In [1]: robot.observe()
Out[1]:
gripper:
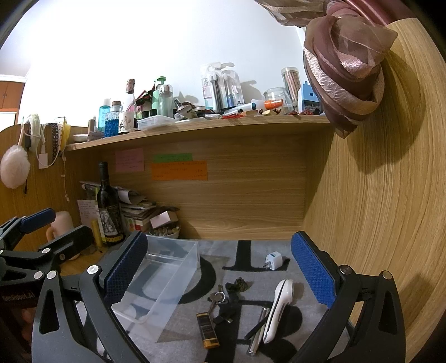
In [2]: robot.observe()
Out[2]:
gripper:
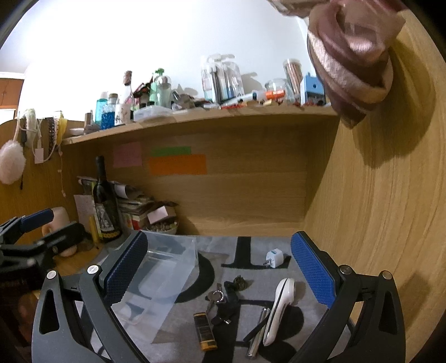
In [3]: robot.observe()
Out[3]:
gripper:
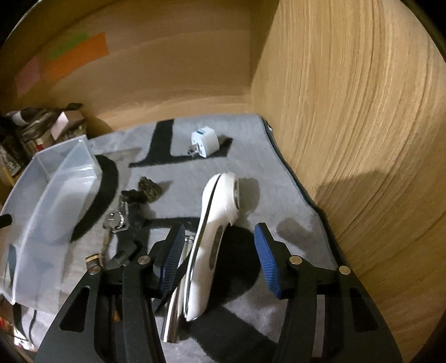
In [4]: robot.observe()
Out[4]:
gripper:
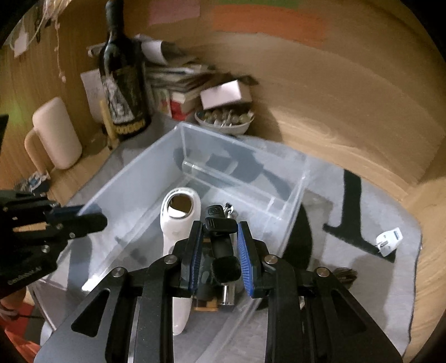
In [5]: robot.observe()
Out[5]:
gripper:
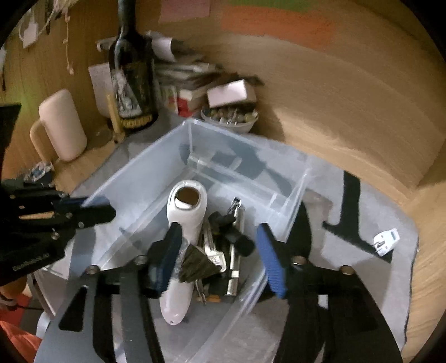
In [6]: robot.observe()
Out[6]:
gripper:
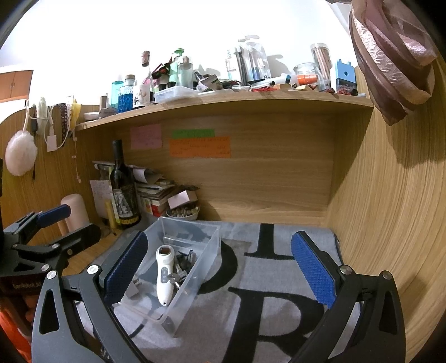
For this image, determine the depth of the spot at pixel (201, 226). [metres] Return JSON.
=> {"answer_m": 0.389}
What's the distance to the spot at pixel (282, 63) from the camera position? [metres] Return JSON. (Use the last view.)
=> {"answer_m": 0.397}
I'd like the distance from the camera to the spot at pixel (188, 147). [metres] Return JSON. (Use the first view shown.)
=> {"answer_m": 0.546}
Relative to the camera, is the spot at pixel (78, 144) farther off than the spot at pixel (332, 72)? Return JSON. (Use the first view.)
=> {"answer": true}
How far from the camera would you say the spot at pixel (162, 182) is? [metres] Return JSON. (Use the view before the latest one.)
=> {"answer_m": 0.216}
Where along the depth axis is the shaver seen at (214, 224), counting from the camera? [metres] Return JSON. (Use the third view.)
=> {"answer_m": 0.152}
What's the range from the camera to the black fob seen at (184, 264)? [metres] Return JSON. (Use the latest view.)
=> {"answer_m": 0.324}
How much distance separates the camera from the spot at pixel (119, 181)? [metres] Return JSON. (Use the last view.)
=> {"answer_m": 0.419}
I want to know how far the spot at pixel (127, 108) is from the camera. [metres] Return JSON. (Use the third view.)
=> {"answer_m": 0.344}
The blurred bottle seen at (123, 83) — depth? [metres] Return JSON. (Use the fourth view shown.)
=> {"answer_m": 0.193}
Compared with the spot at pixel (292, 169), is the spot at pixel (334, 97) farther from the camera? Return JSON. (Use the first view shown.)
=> {"answer": false}
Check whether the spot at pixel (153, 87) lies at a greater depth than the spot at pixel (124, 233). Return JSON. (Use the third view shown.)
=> {"answer": true}
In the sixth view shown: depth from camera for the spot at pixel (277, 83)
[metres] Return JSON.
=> {"answer_m": 0.241}
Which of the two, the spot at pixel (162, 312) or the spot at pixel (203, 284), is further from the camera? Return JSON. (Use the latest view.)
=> {"answer": "spot at pixel (203, 284)"}
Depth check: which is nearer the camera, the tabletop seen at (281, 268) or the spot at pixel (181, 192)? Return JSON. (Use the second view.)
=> {"answer": "tabletop seen at (281, 268)"}
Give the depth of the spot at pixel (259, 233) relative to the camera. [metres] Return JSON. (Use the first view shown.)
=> {"answer_m": 0.552}
